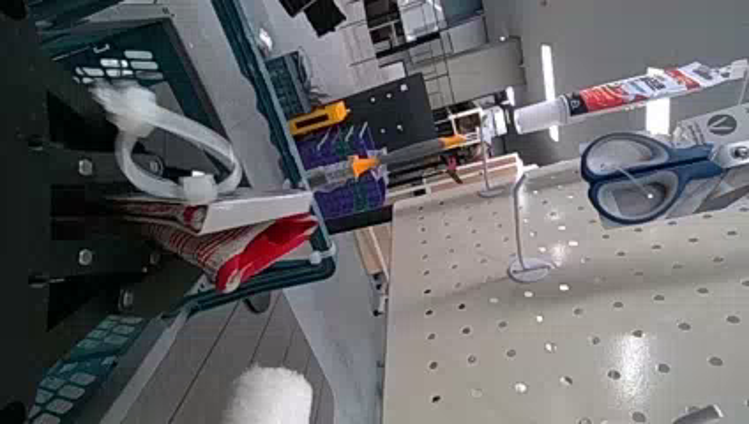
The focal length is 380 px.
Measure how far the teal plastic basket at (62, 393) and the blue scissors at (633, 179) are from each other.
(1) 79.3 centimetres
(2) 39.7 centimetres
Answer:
2
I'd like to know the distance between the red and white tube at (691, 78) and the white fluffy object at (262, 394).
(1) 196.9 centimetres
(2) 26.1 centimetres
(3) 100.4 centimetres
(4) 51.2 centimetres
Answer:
4
